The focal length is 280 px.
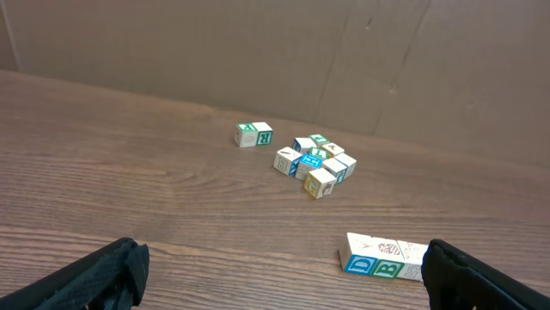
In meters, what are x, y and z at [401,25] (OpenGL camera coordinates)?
(0.246, 0.255, -0.542)

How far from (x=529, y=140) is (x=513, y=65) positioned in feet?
0.733

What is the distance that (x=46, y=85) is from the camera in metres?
0.528

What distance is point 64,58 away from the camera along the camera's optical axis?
0.575 metres

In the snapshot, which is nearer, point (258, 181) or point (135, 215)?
point (135, 215)

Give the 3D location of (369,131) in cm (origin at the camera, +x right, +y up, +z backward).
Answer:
(22.2, 5.8, -66.2)

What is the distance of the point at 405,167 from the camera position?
55.0cm

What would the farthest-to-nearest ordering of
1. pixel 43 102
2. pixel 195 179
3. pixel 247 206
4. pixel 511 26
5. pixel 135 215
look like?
1. pixel 511 26
2. pixel 43 102
3. pixel 195 179
4. pixel 247 206
5. pixel 135 215

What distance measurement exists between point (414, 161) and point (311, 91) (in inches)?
10.36

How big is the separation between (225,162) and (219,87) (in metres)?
0.237

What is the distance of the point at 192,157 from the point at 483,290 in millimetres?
403

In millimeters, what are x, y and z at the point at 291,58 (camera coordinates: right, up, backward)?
(32, 199, -572)

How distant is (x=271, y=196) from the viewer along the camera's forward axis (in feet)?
1.268

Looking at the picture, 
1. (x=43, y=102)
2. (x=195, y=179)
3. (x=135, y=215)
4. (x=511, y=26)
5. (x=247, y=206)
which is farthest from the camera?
(x=511, y=26)

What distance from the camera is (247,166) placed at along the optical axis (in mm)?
436

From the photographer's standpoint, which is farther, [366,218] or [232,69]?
[232,69]

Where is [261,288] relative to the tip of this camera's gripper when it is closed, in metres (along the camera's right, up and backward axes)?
(-0.013, -0.093, -0.170)

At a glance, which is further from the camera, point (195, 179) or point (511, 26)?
point (511, 26)

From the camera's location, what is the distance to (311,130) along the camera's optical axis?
610 millimetres

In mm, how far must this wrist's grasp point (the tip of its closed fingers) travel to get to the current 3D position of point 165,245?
226

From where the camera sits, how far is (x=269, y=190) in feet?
1.302

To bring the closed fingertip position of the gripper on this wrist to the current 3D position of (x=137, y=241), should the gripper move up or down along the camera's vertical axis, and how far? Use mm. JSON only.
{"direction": "down", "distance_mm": 52}

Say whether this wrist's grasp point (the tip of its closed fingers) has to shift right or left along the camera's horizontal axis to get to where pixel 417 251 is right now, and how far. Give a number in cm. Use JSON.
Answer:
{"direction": "right", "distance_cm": 15.9}

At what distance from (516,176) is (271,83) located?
0.598m

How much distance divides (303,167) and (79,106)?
407mm

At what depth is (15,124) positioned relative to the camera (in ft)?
1.323

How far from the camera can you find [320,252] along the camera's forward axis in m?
0.318
